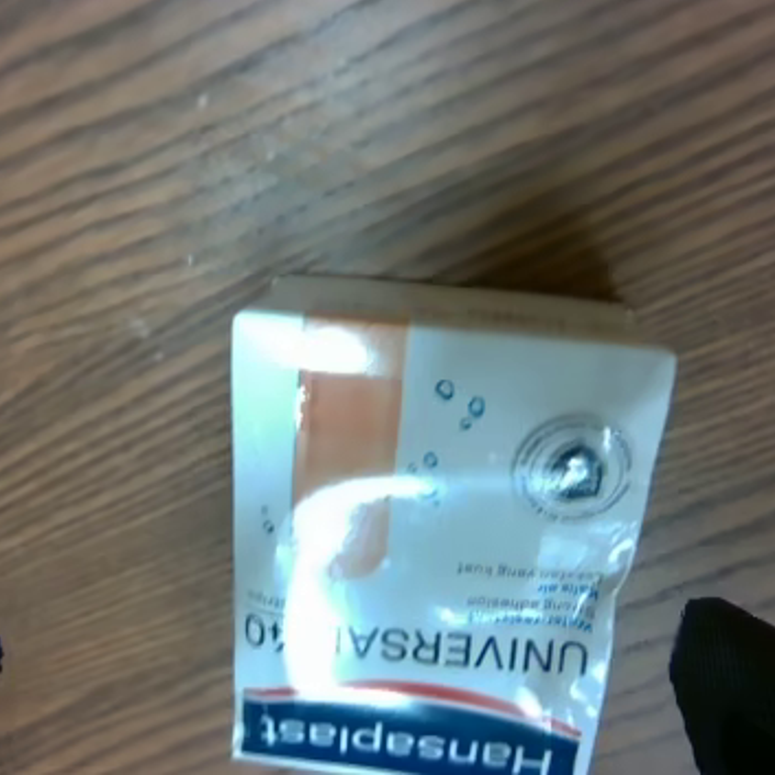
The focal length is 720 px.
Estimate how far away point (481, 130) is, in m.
0.149
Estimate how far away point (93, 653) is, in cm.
20.6
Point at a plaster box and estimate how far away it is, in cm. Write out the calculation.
Location: (431, 512)
Edge pixels: (233, 525), (639, 525)
Apparent span = 639 - 233 = 406 px
True span ~ 7.5 cm
Depth = focal length * true span / apparent span = 720 * 7.5 / 406 = 13.3 cm
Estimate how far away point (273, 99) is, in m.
0.153
